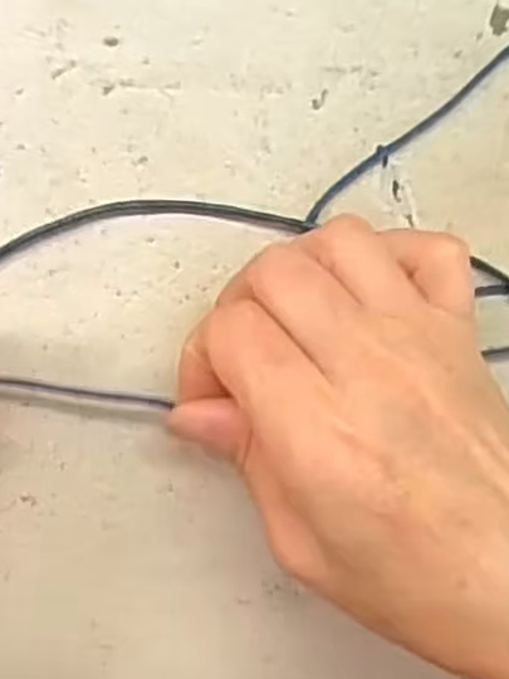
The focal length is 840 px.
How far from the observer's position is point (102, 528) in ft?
0.862

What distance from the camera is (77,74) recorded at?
24.5 centimetres

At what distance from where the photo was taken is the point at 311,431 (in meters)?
0.197

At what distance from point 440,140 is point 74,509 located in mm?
166

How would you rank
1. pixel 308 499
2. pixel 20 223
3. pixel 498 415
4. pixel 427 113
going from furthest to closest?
pixel 427 113, pixel 20 223, pixel 498 415, pixel 308 499

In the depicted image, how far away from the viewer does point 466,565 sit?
7.91 inches

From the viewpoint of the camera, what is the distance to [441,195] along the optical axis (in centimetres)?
27.8

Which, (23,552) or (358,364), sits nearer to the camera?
(358,364)

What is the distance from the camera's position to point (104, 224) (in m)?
0.253

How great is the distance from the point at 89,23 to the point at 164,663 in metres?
0.202

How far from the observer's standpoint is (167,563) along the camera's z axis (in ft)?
0.885

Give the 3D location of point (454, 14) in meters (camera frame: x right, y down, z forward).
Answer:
(0.062, -0.102, 0.274)

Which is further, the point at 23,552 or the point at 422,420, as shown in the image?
the point at 23,552

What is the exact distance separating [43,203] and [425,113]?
0.123m

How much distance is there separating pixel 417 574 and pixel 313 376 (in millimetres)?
53

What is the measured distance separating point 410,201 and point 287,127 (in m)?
0.047

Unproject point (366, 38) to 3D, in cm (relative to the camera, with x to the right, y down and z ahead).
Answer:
(3.4, -9.3, 26.7)

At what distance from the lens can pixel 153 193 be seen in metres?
0.254

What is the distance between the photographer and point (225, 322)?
0.718 ft

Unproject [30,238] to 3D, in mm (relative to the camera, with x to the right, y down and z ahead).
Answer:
(-67, -30, 246)

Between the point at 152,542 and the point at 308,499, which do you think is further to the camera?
the point at 152,542

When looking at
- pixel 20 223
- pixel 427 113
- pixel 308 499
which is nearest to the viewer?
pixel 308 499

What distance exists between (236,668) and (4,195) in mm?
171
